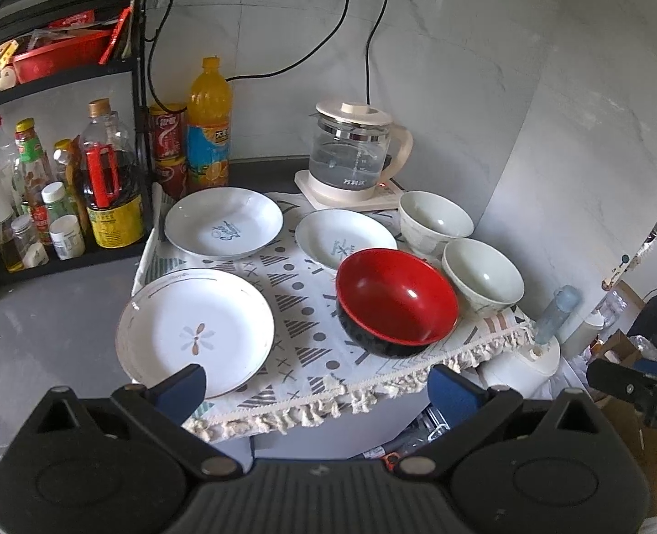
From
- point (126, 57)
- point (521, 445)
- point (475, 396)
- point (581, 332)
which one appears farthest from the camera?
point (581, 332)

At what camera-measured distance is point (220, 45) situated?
1.694ft

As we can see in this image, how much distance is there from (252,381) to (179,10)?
0.62m

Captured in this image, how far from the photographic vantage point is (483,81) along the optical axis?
31.82 inches

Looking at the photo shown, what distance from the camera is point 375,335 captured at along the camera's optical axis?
0.38m

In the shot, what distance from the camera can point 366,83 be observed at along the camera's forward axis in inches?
27.48

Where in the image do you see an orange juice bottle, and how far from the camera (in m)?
(208, 122), 0.536 m

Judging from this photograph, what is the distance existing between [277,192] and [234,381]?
43.2 centimetres

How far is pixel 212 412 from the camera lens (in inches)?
13.54

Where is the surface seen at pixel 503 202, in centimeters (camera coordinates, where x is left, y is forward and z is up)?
(-66.5, 115.7, 25.0)

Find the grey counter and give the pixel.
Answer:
[40, 332]

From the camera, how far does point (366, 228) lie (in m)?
0.63

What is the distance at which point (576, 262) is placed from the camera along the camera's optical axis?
90.9 centimetres

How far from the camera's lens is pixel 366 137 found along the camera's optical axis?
0.59 m

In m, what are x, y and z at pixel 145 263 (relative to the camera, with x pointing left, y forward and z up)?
(0.275, 0.462, 0.008)

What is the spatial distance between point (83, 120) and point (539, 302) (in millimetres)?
1427

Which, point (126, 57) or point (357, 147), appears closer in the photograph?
point (126, 57)

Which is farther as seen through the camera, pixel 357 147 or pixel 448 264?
pixel 357 147

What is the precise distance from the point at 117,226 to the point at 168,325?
18.7 cm
